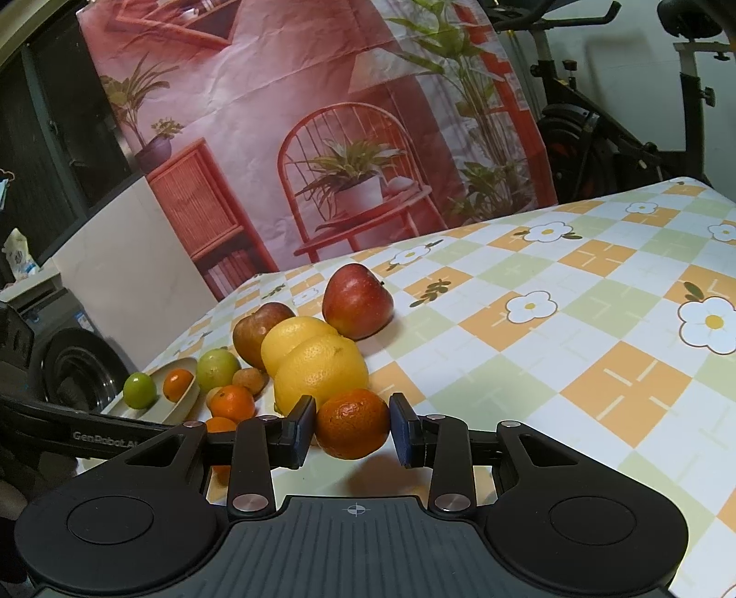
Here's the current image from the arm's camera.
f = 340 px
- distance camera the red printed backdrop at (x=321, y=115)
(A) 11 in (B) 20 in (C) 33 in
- C
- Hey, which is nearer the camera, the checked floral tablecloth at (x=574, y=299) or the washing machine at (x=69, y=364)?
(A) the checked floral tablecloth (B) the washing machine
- A
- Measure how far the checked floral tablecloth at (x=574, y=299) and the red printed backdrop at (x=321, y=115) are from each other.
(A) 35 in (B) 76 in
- A
